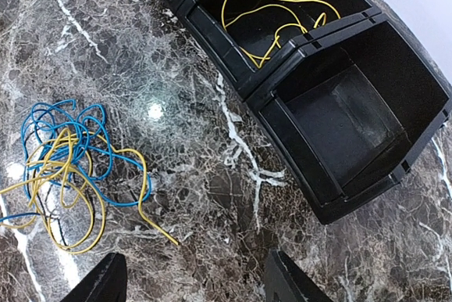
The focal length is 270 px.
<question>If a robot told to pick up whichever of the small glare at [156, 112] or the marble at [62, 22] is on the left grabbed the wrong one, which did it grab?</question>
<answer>the small glare</answer>
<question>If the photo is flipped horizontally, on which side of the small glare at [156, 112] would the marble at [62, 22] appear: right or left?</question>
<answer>right</answer>
